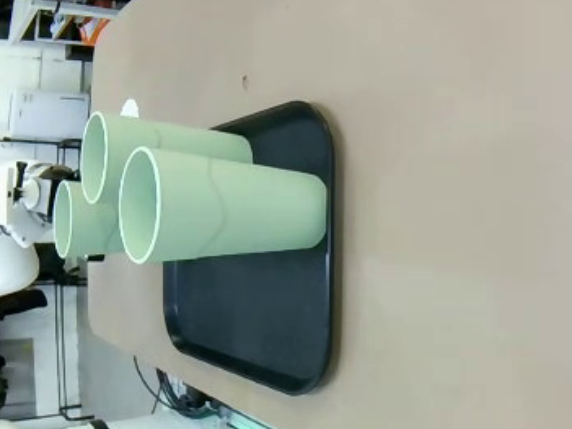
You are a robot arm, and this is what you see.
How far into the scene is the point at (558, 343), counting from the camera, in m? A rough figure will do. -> From the viewpoint of this photo, the point at (558, 343) is 0.3 m away.
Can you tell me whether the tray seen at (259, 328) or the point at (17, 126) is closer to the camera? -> Depth-wise, of the tray seen at (259, 328) and the point at (17, 126), the nearer is the tray seen at (259, 328).
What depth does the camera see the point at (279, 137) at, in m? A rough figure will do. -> The z-distance from the camera to the point at (279, 137) is 0.6 m.
